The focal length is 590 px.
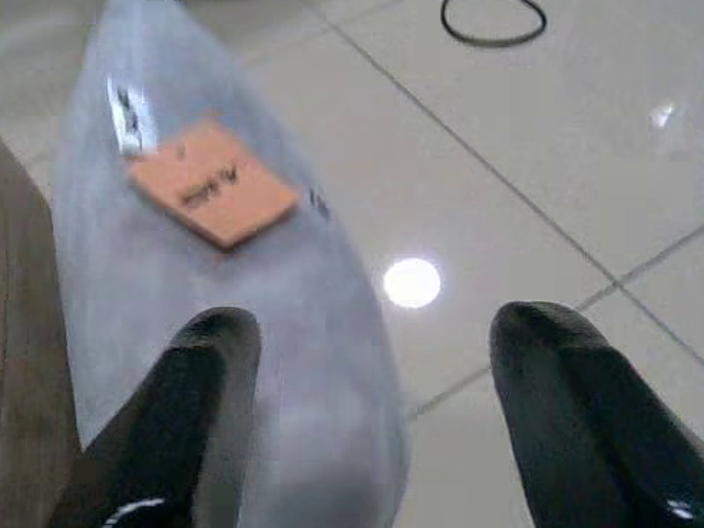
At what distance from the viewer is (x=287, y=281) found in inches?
6.85

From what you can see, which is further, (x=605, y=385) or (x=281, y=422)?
(x=281, y=422)

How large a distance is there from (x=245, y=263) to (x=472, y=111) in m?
0.616

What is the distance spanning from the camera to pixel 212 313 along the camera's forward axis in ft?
0.315

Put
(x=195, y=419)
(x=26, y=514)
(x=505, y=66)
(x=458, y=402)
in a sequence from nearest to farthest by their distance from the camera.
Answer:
(x=195, y=419), (x=26, y=514), (x=458, y=402), (x=505, y=66)

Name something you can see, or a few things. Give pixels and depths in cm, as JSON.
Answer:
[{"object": "pillow", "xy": [314, 406], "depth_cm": 15.6}]

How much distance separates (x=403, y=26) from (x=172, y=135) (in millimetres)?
710

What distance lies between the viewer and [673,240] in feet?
2.011

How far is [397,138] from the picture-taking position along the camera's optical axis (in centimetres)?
71.5

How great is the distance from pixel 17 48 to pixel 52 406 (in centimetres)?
82.8

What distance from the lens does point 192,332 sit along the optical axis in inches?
3.35

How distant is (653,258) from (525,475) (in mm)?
586

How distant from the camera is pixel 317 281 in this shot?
180mm

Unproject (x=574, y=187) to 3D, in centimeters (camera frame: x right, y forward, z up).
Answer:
(24.6, 66.0, 8.5)

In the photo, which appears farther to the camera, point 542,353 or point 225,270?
point 225,270

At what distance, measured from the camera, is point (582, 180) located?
2.179ft

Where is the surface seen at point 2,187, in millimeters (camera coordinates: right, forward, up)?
(-169, 277, 37)

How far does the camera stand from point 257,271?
0.173 meters
